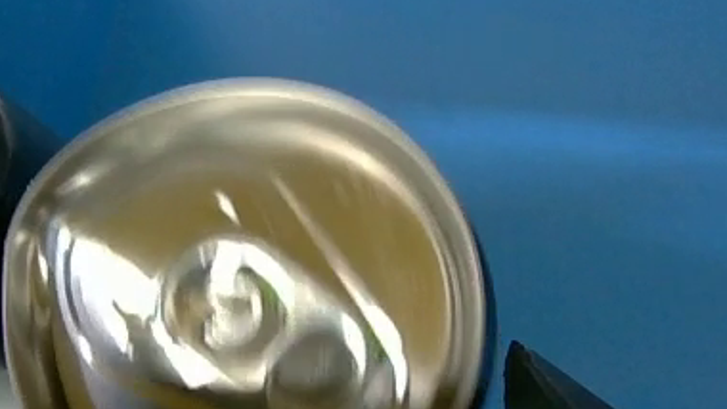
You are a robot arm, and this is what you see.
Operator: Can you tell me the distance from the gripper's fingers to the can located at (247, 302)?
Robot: 71 millimetres
